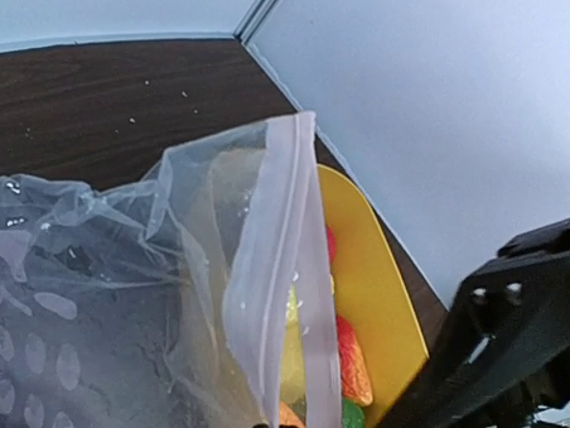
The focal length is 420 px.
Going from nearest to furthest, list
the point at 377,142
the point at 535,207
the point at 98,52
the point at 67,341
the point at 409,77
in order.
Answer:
the point at 67,341 < the point at 98,52 < the point at 535,207 < the point at 409,77 < the point at 377,142

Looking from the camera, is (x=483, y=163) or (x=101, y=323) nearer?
(x=101, y=323)

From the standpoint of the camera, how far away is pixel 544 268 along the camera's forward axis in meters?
0.116

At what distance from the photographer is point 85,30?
1.778ft

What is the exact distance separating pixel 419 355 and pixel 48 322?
0.350m

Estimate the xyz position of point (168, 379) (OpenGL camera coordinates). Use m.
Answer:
(-0.097, -0.138, -0.327)

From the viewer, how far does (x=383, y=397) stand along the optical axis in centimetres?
41.3

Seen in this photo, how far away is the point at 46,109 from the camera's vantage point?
0.437 metres

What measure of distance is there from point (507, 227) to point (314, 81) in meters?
0.435

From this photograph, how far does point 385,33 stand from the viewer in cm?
66.8

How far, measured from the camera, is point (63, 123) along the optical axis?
1.453 feet

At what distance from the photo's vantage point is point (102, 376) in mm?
305

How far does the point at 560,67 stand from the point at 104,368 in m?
0.689

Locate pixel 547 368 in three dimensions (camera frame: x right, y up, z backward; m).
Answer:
(0.111, -0.064, -0.147)

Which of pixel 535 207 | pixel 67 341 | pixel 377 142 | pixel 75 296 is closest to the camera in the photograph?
pixel 67 341

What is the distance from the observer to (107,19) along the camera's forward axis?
1.833ft

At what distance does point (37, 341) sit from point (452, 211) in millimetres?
633

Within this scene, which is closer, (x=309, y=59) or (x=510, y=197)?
(x=510, y=197)

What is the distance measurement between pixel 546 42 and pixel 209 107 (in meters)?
0.521

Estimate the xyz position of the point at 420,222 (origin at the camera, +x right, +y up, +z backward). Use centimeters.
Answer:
(24.0, -1.5, -72.7)

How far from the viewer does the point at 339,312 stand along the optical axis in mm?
494

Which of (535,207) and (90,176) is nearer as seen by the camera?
(90,176)

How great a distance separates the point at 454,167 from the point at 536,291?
1.959 feet
